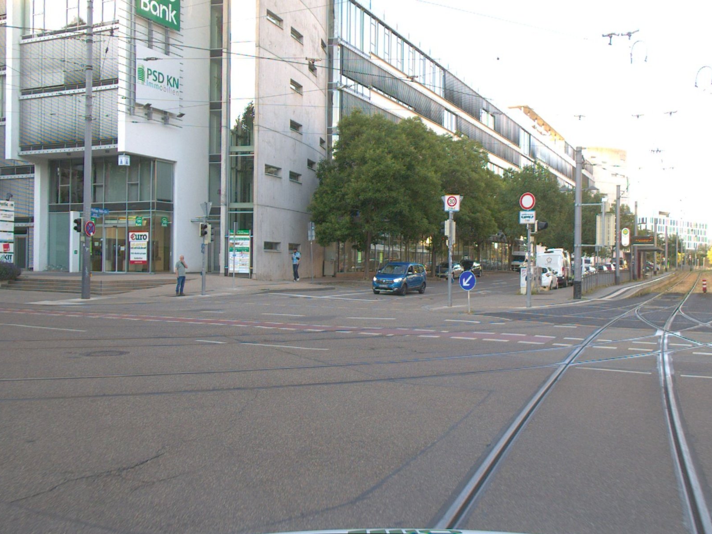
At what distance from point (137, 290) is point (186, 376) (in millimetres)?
25499

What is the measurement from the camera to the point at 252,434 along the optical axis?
6.79m

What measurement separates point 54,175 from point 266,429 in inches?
1715

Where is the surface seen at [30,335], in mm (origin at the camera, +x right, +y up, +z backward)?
(-7063, -1411, -15681)

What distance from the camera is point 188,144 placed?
143 feet

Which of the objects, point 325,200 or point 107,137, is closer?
point 107,137

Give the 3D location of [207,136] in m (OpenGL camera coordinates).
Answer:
(-9.36, 7.83, -45.28)

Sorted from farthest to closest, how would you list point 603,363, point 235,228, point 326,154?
point 326,154, point 235,228, point 603,363

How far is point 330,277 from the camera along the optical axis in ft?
174

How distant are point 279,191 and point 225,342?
96.8 feet

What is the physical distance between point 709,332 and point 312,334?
1002 centimetres

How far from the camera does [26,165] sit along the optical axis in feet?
144

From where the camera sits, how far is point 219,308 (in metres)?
27.9

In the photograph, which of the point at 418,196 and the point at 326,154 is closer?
the point at 418,196

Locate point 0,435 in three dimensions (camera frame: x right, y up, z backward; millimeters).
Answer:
(-3286, -1486, -6699)

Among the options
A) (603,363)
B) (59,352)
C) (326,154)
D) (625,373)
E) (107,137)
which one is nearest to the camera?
(625,373)

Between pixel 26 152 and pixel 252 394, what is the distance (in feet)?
131

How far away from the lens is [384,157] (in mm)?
42656

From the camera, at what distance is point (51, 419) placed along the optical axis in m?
7.36

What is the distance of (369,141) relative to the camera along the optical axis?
4362cm

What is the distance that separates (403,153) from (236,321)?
25.0 metres

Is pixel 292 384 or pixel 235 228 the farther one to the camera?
pixel 235 228

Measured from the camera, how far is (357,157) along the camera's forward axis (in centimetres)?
4355
